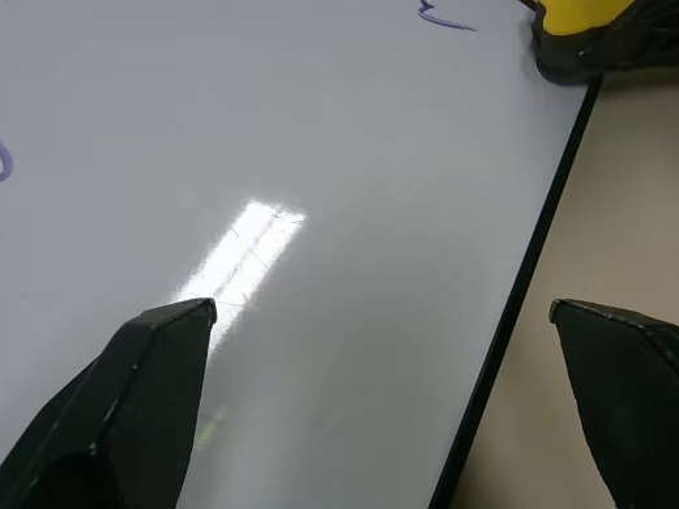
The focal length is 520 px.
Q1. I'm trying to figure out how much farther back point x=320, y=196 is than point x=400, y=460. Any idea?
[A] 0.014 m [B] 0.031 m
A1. [B]

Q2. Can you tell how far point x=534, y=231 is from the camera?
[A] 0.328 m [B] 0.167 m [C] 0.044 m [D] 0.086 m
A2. [B]

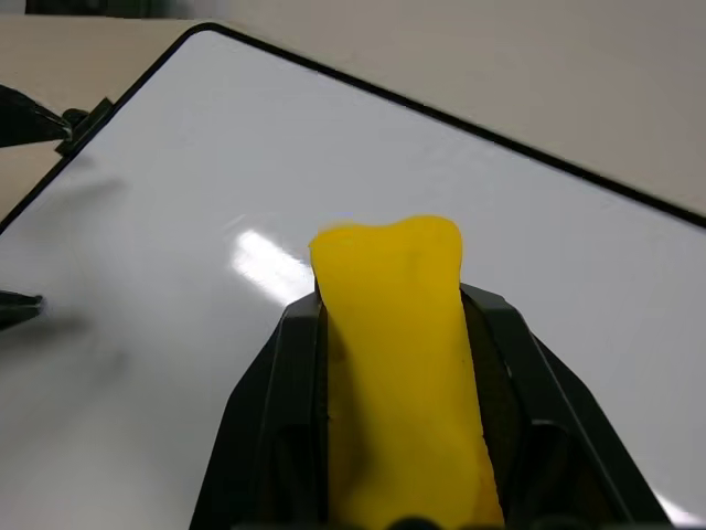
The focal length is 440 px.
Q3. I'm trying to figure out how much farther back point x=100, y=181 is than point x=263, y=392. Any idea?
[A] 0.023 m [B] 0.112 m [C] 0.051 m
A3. [B]

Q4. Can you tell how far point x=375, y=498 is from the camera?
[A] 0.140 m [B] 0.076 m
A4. [B]

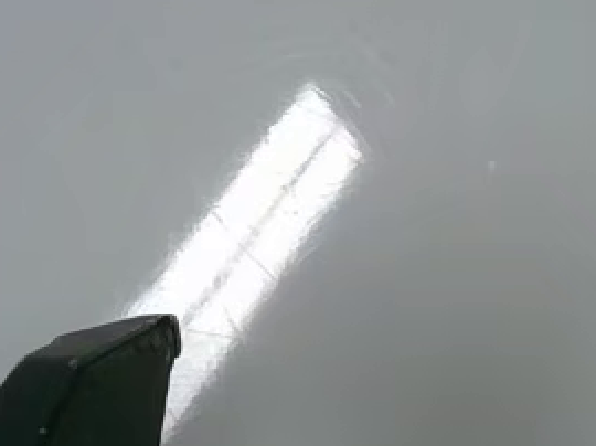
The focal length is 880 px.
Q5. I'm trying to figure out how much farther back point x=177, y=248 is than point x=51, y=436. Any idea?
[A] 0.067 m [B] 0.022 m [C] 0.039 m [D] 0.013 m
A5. [A]

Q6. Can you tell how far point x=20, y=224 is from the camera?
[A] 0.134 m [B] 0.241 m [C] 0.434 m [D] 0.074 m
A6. [A]

